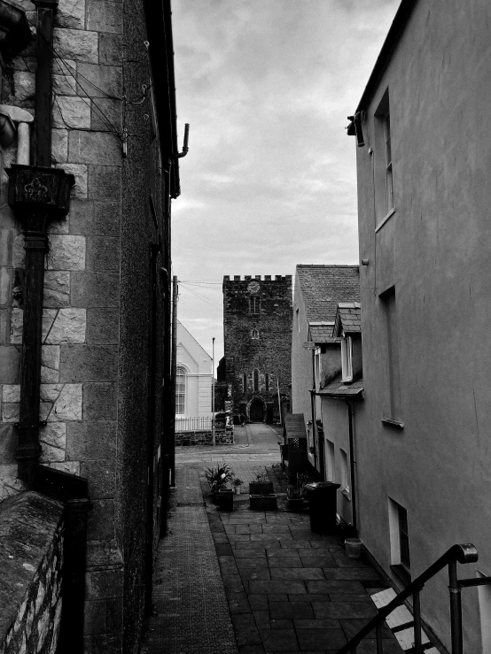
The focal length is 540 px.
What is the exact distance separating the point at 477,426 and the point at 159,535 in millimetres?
7803

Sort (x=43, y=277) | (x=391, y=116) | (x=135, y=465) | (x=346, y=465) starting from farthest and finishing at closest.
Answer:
(x=346, y=465), (x=391, y=116), (x=135, y=465), (x=43, y=277)

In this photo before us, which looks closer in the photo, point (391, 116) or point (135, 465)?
point (135, 465)

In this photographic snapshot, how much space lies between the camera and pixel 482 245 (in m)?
5.29

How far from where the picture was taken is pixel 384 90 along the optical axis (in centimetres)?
895

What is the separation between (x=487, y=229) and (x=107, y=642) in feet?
15.8

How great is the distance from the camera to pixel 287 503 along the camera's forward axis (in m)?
15.1

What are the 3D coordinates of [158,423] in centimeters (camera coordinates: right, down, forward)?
(-177, 196, 1103)

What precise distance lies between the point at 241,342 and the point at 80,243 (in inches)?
2098

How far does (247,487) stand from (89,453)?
1490 cm

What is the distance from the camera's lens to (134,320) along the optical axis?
586cm

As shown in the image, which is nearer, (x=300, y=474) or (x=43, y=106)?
(x=43, y=106)

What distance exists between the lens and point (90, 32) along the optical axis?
4.50 m

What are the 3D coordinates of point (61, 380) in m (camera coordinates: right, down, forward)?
(-1.41, 0.41, 4.18)

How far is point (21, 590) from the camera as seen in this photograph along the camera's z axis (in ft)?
9.29

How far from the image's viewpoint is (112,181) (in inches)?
174

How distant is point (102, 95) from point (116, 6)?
791mm

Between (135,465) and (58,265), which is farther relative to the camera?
(135,465)

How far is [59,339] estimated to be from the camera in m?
4.20

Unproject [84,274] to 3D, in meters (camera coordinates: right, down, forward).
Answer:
(-1.27, -0.41, 4.29)

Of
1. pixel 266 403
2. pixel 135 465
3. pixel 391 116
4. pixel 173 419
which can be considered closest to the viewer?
pixel 135 465

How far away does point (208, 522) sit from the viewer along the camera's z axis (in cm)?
1333

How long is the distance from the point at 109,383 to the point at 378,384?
6402mm
